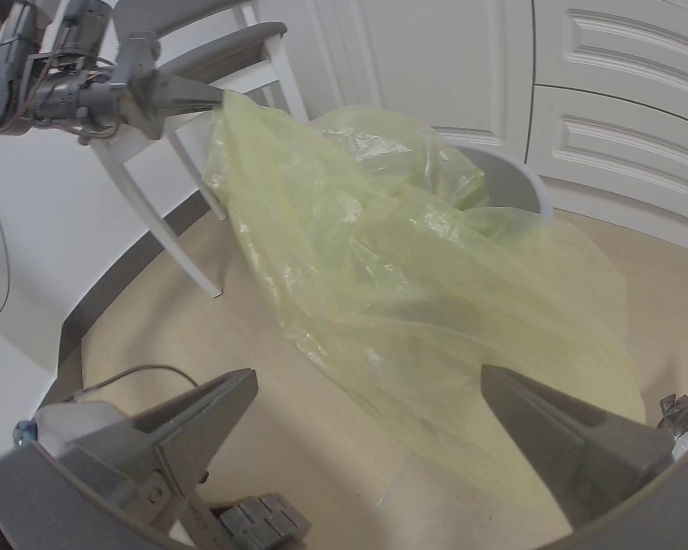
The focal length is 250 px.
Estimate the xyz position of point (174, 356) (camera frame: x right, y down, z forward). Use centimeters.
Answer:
(-37.6, 18.6, 48.0)

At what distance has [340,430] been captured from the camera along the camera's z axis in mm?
309

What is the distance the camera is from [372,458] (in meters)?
0.275

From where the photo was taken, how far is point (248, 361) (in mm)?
422

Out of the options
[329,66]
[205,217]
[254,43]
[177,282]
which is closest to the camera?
[254,43]

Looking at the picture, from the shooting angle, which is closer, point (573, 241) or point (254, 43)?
point (254, 43)

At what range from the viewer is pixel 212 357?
0.450 meters

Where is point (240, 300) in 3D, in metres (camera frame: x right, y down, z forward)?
(-0.229, 0.058, 0.528)

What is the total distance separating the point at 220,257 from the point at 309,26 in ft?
2.139

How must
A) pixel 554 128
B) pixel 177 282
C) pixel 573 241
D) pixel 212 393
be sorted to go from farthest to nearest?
pixel 177 282, pixel 573 241, pixel 554 128, pixel 212 393

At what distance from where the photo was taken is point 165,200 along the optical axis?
0.791m

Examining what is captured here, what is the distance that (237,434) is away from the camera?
34.0 centimetres

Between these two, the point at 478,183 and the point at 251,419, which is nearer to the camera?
the point at 478,183

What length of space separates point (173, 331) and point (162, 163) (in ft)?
2.038

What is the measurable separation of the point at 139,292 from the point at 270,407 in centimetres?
67.9

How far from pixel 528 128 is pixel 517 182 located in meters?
0.297

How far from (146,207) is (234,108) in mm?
341

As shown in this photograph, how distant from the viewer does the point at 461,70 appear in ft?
1.092

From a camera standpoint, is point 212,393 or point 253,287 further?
point 253,287

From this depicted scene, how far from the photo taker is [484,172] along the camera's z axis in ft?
0.756

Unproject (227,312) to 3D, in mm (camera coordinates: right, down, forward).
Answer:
(-253, 85, 515)

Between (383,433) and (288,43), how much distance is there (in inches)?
34.28

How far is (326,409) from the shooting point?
1.095 ft
